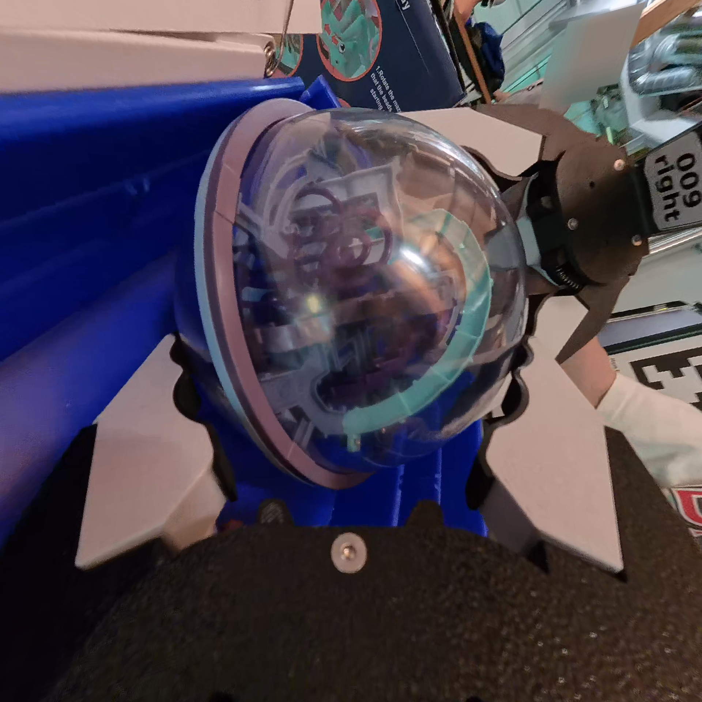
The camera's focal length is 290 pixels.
Depth comparison between point <65, 169> and point <419, 206>: which is farther?
Point <419, 206>
Which of point <107, 503> and point <275, 219> is the camera farther from?
Point <275, 219>
What depth does the camera see point <701, 476> at?
13.3 inches
What distance is point <573, 466> from the camera at?
2.7 inches
Distance from point <701, 476> to point <275, 219>?
20.6 inches
Looking at this photo, what's the depth of point <129, 93>?
2.8 inches
Roughly how far is point <129, 93> from point <573, 466> in the actual scene?
5.4 inches
